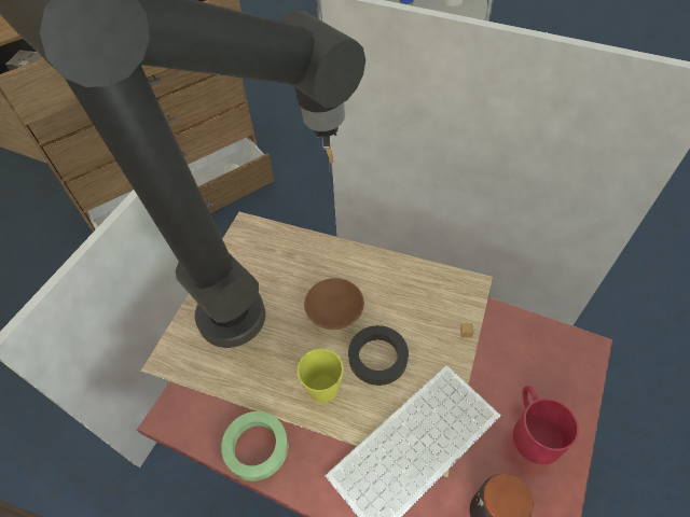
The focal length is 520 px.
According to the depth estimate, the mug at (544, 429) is 92.7 cm from the camera.
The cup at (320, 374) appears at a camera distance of 99.7 cm.
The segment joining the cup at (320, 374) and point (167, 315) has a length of 56.7 cm.
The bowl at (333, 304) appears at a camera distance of 109.1 cm.
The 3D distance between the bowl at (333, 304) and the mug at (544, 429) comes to 46.0 cm.
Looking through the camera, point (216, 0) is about 150.2 cm away.
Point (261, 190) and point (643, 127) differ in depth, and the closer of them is point (643, 127).
